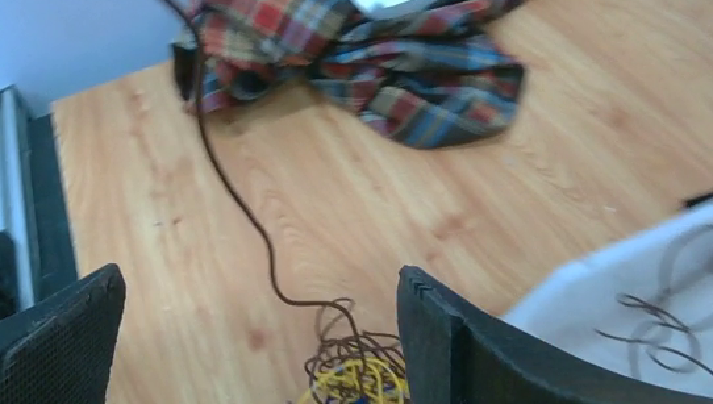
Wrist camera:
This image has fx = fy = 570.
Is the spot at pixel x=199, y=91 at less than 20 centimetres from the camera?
Nope.
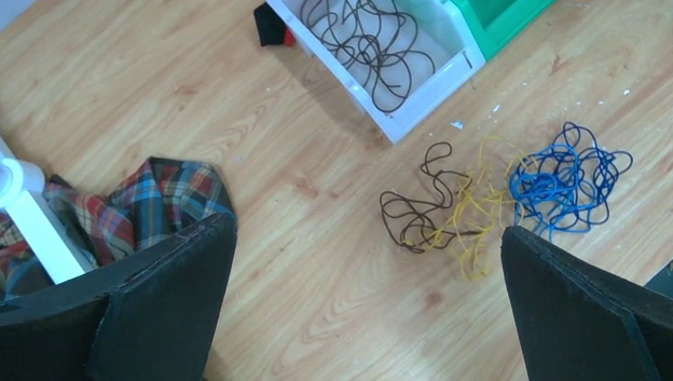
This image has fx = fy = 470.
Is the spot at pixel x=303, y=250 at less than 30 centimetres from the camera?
Nope.
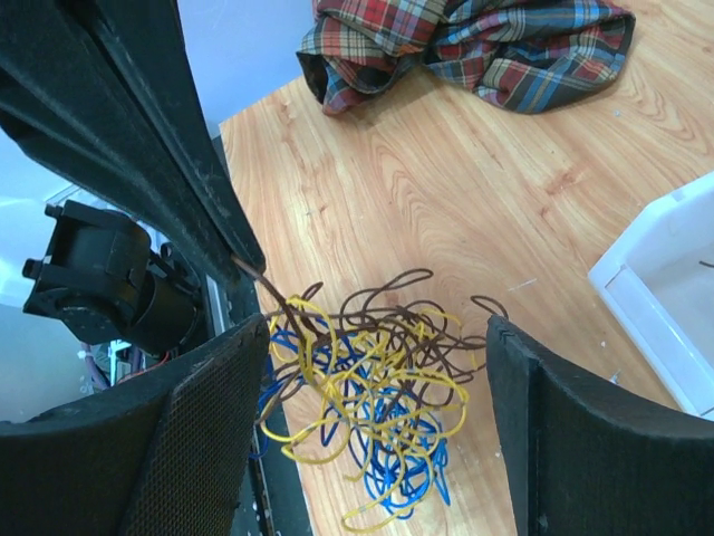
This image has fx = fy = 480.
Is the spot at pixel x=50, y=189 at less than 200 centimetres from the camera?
Yep.
